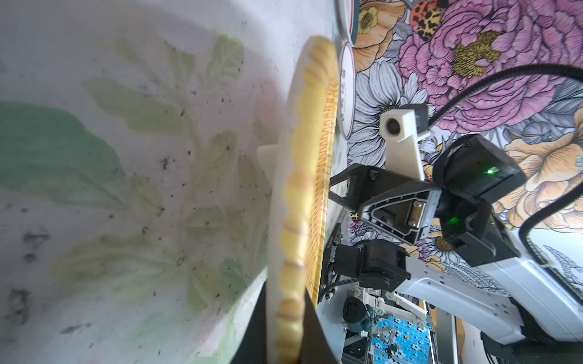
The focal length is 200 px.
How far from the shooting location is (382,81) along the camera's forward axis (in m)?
0.62

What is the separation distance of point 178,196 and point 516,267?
0.44 meters

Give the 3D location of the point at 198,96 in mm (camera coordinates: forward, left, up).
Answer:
(134, 57, 49)

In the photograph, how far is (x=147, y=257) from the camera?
11.0cm

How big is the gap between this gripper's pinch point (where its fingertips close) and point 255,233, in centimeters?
11.1

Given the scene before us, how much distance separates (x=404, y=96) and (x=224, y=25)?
0.62m

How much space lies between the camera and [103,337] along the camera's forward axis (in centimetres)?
9.4

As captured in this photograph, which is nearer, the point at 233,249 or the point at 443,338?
the point at 233,249

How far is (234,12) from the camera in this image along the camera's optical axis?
0.526 ft

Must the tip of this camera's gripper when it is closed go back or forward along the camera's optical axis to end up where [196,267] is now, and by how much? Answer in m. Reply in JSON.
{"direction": "forward", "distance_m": 0.045}

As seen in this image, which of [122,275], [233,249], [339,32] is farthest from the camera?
[339,32]

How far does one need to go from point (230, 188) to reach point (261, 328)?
11.7cm

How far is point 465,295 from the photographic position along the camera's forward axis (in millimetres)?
374

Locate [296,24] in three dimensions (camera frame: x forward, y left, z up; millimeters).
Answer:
(261, -15, 182)

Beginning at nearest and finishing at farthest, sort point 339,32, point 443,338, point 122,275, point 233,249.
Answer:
1. point 122,275
2. point 233,249
3. point 339,32
4. point 443,338

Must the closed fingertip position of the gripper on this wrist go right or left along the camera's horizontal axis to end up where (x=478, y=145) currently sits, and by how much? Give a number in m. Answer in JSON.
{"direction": "right", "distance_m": 0.234}

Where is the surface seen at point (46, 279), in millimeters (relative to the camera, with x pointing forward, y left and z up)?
(77, 90, -37)

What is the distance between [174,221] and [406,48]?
2.331 feet

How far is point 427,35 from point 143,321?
76.5 cm

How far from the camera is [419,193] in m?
0.22

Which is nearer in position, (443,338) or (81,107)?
(81,107)

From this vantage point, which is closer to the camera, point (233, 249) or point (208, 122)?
point (208, 122)

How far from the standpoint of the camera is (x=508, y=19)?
476 millimetres

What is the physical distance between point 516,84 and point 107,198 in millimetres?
794

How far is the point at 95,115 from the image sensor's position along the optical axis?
88 millimetres

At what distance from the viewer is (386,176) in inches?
10.35

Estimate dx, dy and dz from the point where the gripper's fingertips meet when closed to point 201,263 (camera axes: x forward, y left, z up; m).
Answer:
(0.049, 0.059, -0.007)
